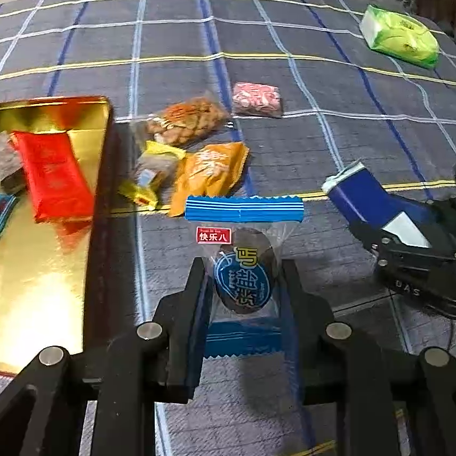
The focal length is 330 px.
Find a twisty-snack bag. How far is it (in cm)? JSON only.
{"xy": [189, 122], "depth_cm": 30.9}
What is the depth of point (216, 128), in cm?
33.0
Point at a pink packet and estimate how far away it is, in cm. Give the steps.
Location: (256, 99)
Edges: (232, 98), (282, 101)
Apparent size = √((282 - 232)² + (101 - 98)²) = 50 px
True size ≈ 5.3 cm
Depth = focal length · true size / apparent size = 330 · 5.3 / 50 = 35.0 cm
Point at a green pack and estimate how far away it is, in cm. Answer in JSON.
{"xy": [399, 37], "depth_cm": 47.3}
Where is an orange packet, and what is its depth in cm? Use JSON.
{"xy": [213, 167], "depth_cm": 26.0}
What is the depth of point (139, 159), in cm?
27.5
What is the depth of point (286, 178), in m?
0.314
